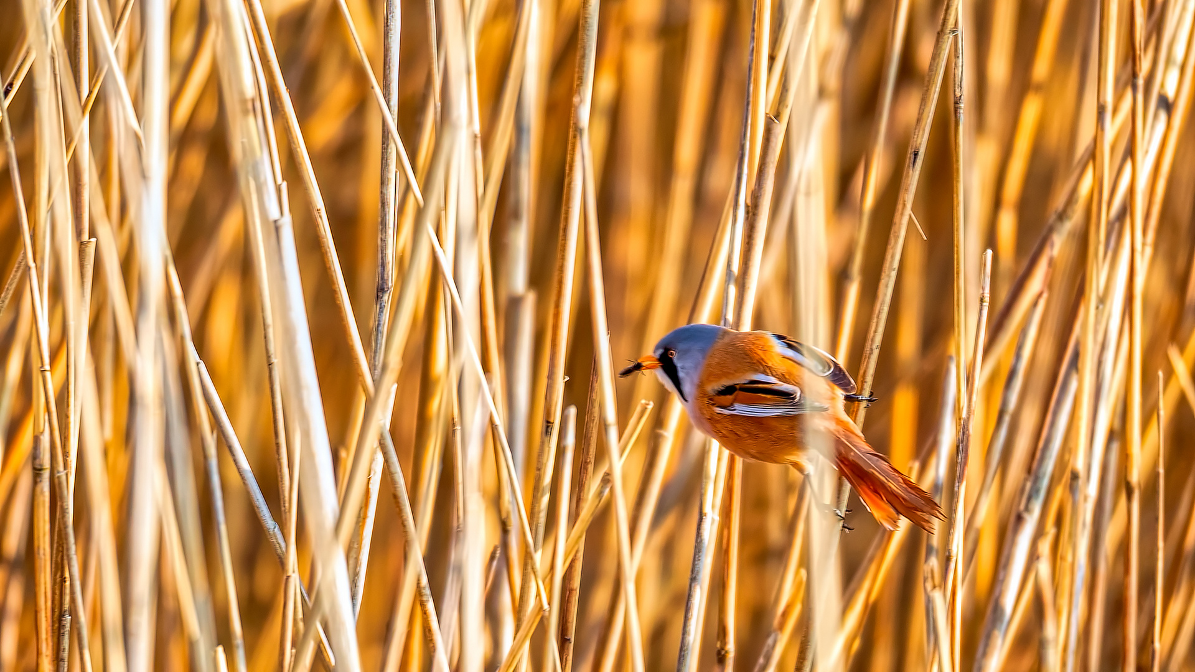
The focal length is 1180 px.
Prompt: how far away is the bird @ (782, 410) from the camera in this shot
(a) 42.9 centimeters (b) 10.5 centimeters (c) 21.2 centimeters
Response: (a)

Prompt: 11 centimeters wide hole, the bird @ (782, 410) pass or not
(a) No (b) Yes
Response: (b)

